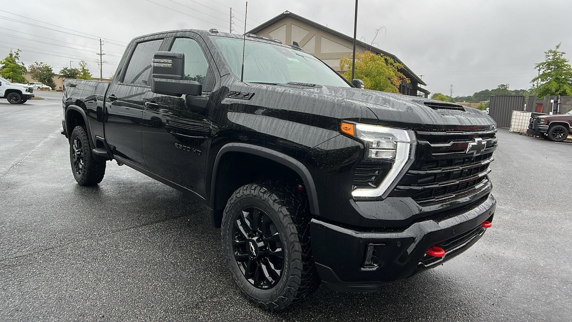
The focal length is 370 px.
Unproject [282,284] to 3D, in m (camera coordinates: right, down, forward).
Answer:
(-0.02, 0.76, 2.25)

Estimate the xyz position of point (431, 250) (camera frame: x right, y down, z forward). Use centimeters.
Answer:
(84, 51, 210)

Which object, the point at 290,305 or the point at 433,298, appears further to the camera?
the point at 433,298

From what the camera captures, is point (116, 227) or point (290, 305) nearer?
point (290, 305)

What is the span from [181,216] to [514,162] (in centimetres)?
853

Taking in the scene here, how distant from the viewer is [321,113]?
2033 mm

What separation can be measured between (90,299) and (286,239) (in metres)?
1.45

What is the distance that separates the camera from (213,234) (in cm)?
372

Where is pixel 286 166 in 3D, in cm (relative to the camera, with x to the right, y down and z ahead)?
(1, 4, 223)

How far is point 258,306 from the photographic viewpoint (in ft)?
7.99

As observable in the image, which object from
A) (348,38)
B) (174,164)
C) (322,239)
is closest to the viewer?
(322,239)

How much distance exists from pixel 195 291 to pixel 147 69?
230 centimetres

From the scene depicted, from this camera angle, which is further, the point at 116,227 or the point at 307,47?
the point at 307,47

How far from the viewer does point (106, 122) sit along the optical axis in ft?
13.8

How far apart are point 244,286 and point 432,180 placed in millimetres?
1410

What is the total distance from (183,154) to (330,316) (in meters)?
1.68

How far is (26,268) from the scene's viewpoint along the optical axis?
2871 mm

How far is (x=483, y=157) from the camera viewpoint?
2.48 meters

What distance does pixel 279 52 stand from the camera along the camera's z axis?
347 cm

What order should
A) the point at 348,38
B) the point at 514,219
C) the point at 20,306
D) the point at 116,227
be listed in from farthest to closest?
the point at 348,38 → the point at 514,219 → the point at 116,227 → the point at 20,306

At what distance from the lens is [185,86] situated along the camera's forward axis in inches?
102

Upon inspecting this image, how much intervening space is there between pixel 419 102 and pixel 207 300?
1.92m

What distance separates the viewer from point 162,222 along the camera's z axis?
4.02 meters
